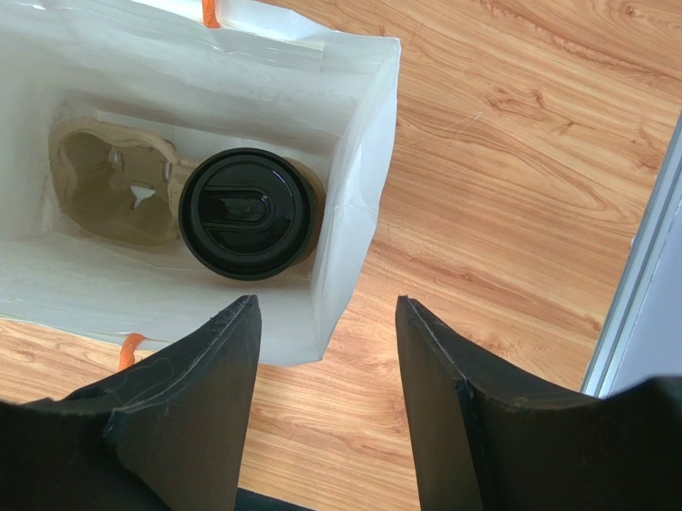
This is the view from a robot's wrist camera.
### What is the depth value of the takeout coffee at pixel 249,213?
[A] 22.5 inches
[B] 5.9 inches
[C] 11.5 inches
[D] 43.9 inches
[C] 11.5 inches

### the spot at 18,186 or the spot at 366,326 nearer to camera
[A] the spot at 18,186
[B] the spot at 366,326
[A] the spot at 18,186

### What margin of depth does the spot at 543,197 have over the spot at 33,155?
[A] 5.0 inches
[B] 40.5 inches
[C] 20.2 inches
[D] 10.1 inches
[A] 5.0 inches

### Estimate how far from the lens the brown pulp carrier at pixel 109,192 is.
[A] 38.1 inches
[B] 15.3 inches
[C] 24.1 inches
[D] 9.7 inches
[B] 15.3 inches

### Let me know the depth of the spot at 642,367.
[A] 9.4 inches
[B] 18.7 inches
[B] 18.7 inches

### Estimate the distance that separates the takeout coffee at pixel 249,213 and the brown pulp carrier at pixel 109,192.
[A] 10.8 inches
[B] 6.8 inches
[B] 6.8 inches

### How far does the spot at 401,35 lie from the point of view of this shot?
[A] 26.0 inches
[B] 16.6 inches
[B] 16.6 inches

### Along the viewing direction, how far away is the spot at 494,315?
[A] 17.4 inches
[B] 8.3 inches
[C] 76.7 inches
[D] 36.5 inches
[A] 17.4 inches

